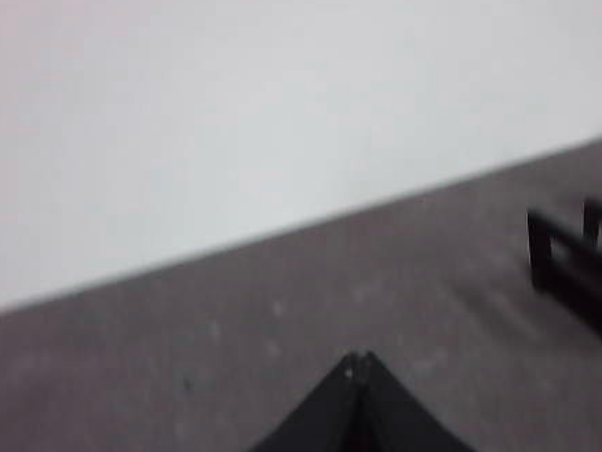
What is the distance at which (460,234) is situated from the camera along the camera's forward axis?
673 millimetres

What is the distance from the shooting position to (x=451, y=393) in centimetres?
44.8

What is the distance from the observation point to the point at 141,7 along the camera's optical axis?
68.7 cm

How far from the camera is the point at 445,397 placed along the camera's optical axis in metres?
0.446

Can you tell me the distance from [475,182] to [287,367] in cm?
40.3

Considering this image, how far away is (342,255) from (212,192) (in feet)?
0.612

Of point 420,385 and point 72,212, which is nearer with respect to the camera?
point 420,385

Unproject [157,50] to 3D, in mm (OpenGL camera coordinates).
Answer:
(-154, 190, -705)

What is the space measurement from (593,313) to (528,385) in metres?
0.085

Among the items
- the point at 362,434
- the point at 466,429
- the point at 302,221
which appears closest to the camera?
the point at 362,434

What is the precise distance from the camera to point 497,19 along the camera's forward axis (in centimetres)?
76.2

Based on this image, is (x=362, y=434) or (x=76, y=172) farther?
(x=76, y=172)

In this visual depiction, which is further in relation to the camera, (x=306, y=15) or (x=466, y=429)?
(x=306, y=15)

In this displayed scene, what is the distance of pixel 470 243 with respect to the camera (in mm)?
652

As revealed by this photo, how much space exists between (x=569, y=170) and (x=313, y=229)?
0.333m

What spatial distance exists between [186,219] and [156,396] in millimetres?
286

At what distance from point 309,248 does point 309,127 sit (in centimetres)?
15.0

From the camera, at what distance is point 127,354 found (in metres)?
0.611

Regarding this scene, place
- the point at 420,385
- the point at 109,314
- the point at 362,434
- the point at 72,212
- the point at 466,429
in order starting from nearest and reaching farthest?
1. the point at 362,434
2. the point at 466,429
3. the point at 420,385
4. the point at 109,314
5. the point at 72,212

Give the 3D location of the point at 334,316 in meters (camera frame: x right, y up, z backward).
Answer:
(0.031, -0.085, -0.586)

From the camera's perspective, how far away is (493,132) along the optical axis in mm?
817

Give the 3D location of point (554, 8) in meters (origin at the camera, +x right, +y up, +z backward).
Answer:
(0.317, 0.272, -0.770)

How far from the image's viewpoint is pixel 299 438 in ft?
0.303
